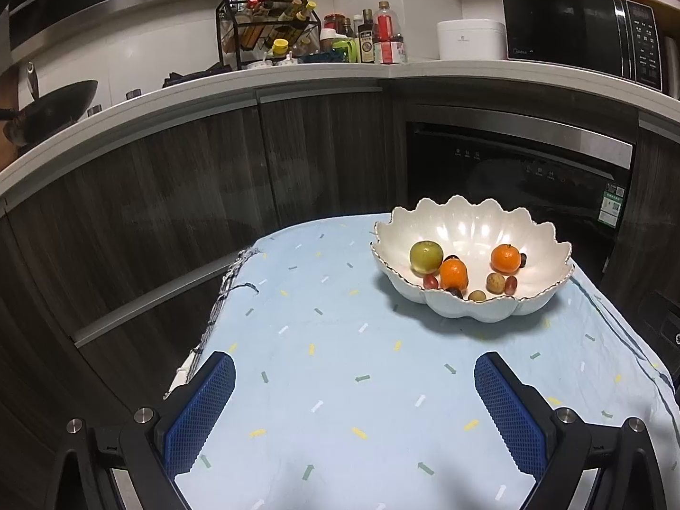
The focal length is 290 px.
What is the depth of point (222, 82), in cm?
42.1
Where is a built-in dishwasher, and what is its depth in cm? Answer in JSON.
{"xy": [515, 176], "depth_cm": 55.3}
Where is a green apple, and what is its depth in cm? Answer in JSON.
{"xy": [426, 257], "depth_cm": 38.5}
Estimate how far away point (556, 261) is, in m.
0.330
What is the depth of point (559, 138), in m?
0.423
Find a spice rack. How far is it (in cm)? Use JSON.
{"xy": [263, 34], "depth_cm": 74.2}
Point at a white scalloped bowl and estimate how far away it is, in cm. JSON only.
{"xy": [482, 309], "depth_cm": 27.2}
